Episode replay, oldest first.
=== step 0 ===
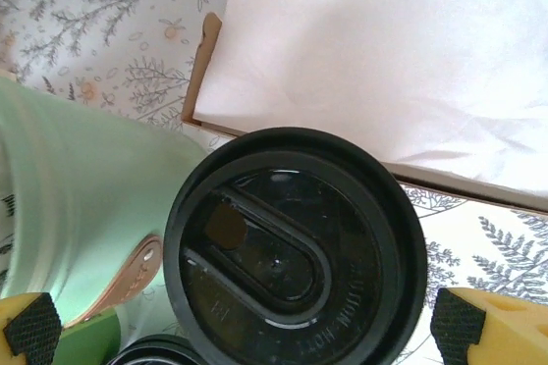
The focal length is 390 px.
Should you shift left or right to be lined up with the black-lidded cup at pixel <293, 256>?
right
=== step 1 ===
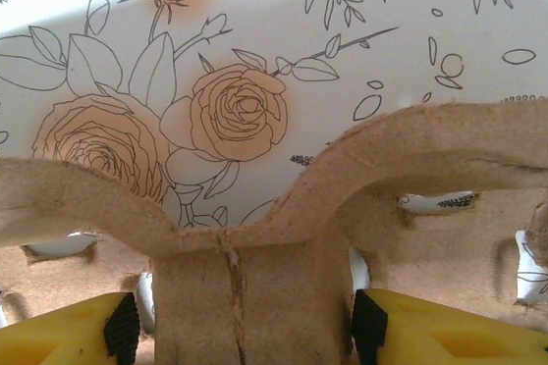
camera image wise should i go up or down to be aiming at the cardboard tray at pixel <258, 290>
up
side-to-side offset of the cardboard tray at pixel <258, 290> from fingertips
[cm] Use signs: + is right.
0.2
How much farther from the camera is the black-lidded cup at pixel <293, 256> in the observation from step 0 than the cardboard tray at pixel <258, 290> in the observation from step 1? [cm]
3.5
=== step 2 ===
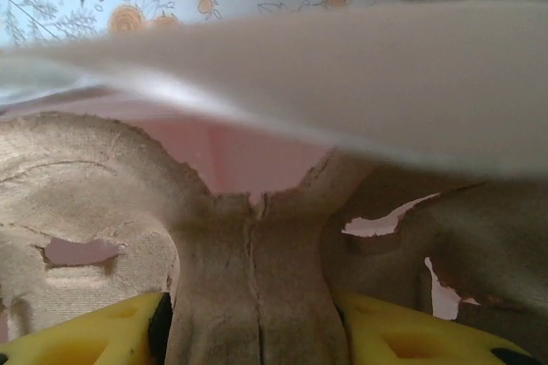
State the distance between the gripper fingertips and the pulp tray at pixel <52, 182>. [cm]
5.7
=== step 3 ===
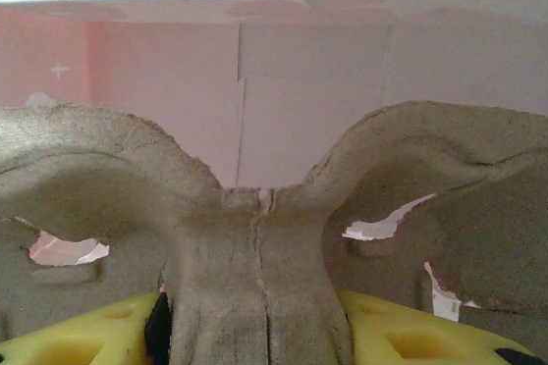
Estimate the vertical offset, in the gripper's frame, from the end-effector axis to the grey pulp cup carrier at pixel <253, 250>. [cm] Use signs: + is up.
2.6
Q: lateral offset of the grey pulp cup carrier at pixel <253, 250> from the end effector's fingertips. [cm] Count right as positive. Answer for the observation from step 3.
0.1
